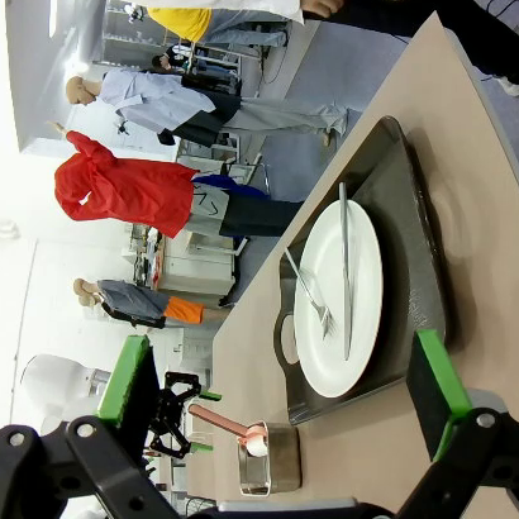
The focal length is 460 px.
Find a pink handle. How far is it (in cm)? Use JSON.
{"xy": [234, 427], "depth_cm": 73.5}
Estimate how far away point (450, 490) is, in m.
0.07
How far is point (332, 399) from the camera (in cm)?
57.5
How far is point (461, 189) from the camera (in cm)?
41.7
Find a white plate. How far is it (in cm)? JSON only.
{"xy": [331, 374], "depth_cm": 57.3}
